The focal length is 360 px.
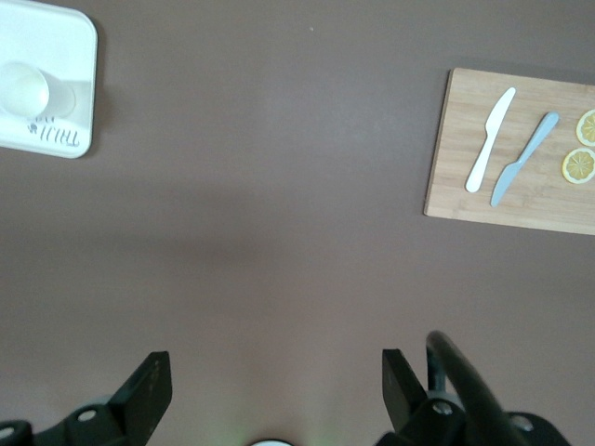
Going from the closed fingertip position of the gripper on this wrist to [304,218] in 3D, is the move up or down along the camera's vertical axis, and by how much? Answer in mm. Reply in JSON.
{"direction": "up", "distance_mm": 69}

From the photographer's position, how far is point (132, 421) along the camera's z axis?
0.116 metres

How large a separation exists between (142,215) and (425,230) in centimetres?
48.7

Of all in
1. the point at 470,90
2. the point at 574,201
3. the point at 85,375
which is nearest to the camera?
the point at 470,90

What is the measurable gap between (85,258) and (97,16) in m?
0.394

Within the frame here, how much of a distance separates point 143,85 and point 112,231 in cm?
24.9

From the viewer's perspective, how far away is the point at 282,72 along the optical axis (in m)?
0.570

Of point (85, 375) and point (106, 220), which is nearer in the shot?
point (106, 220)

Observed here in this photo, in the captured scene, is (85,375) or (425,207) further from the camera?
(85,375)

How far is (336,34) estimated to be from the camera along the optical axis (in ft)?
1.838

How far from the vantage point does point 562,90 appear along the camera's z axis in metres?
0.570

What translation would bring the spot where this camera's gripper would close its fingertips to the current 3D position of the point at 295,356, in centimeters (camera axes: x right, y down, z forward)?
(0.3, 18.6, 50.5)

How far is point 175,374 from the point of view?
2.207 feet

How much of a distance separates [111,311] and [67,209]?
0.640 feet

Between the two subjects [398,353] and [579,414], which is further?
[579,414]

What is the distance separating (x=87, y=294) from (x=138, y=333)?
0.113 m

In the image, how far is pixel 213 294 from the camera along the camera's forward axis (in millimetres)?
642

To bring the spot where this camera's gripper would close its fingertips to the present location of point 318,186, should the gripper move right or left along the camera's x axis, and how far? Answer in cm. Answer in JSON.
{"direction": "right", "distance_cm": 4.3}

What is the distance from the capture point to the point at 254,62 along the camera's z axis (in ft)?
1.858

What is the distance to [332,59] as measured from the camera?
56.7 centimetres

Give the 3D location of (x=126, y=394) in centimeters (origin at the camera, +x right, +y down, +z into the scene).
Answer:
(-5.6, 5.5, 11.5)

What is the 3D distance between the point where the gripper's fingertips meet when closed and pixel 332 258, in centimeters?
47.3

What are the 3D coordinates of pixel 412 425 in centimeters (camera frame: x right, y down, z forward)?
(3.1, 5.4, 9.7)

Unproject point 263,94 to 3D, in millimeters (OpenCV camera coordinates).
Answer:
(-58, -209, 576)

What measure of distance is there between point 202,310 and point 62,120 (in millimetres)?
391

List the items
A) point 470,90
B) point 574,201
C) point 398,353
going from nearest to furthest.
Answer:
point 398,353
point 470,90
point 574,201

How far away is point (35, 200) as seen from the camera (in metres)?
0.603
